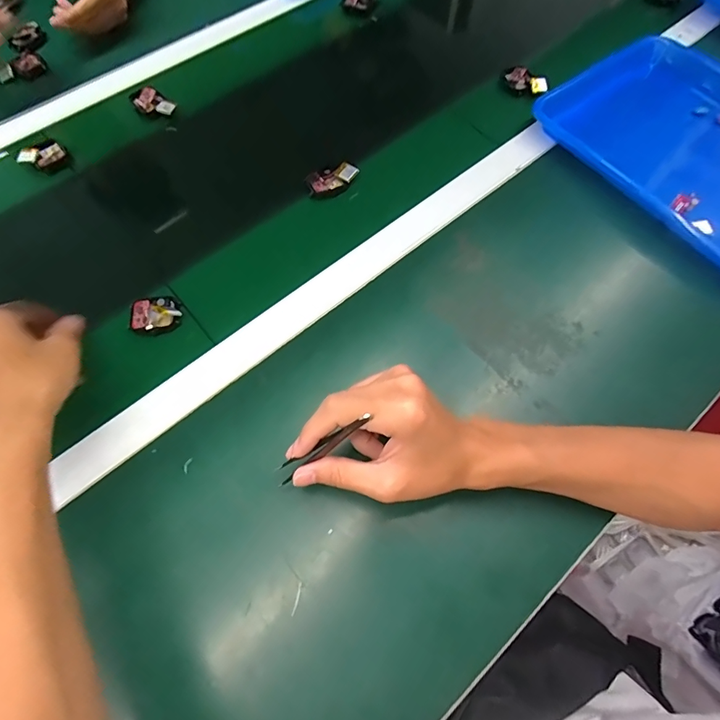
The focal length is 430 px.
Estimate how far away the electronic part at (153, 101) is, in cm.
55.1
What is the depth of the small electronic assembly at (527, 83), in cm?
56.2
